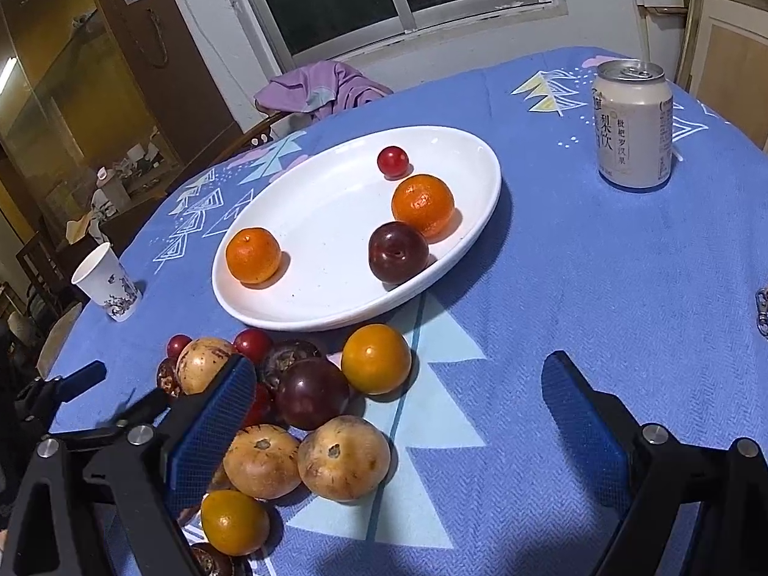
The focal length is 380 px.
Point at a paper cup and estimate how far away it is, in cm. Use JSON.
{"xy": [108, 284], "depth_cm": 35.0}
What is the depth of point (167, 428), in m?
0.070
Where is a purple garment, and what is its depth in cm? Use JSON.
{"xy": [325, 87], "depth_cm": 105.6}
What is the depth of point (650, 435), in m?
0.063
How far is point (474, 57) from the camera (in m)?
1.222
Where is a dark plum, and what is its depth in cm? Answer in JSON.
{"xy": [398, 252], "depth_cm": 22.9}
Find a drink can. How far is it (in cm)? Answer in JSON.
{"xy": [634, 124], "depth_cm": 21.3}
